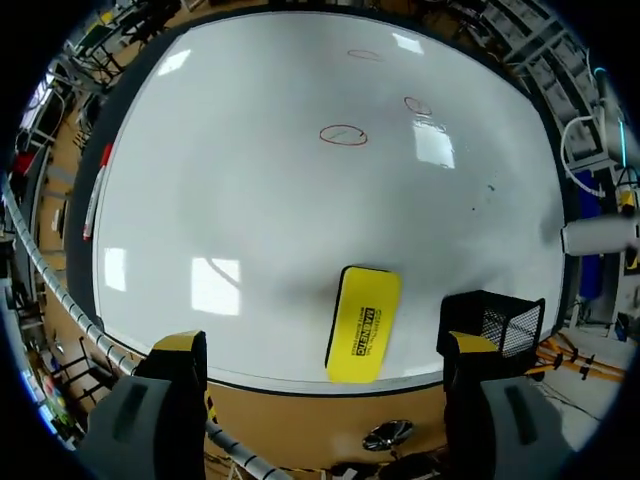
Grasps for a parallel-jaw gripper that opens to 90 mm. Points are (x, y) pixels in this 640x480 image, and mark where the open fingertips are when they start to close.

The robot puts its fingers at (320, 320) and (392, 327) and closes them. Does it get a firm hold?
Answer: Yes

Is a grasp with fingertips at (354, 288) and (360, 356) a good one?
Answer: No

